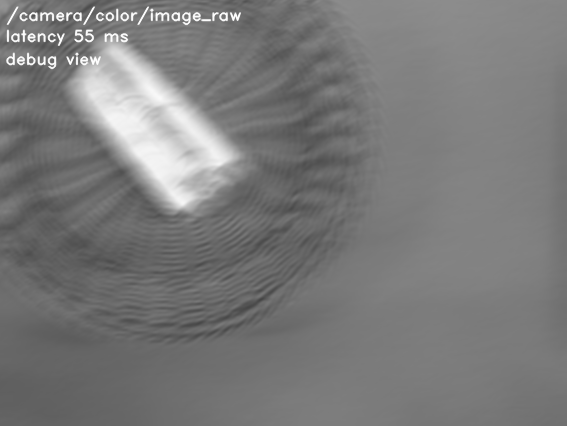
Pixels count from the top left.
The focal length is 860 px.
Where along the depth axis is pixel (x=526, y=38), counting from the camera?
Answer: 64.4 cm.
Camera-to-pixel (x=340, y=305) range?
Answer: 66.4 cm.
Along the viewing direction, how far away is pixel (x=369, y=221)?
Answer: 65.4 cm.
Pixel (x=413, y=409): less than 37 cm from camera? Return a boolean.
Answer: False
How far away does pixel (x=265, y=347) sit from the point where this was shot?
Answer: 65.9 cm.
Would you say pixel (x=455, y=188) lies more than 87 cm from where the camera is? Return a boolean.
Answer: False
